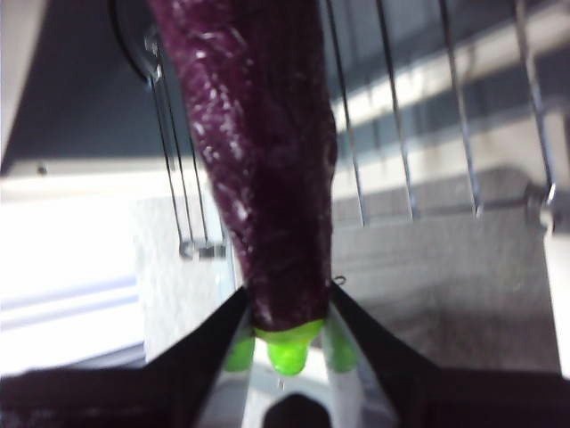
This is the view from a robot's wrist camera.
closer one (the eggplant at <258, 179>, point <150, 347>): eggplant at <258, 179>
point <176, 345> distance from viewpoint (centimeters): 8.8
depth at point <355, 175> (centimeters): 24.2
